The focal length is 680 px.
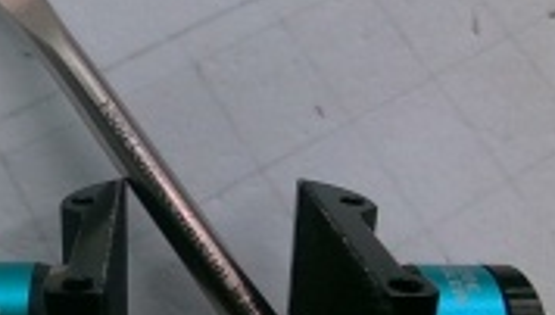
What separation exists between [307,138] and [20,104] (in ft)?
0.175

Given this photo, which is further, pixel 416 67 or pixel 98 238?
pixel 416 67

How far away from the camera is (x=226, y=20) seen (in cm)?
13.5

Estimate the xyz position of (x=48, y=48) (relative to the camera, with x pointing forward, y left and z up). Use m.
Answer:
(0.121, 0.042, 0.020)

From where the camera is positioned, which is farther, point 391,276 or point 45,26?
point 45,26

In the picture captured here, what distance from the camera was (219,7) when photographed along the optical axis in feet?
0.446

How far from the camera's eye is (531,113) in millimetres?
142

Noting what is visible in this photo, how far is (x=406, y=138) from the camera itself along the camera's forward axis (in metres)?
0.134

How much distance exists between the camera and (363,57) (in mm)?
138

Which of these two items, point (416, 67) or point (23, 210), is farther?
point (416, 67)

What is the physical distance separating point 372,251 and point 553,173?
0.228ft

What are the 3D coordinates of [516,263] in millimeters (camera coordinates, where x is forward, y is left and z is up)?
(129, -41, -19)

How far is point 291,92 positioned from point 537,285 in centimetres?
5.5

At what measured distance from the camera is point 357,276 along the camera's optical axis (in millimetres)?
78

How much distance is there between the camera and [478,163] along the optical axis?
135 millimetres

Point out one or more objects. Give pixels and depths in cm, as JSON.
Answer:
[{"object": "steel shank", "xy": [173, 219], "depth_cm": 11.0}]

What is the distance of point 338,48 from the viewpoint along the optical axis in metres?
0.138

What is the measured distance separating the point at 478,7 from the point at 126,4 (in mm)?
71
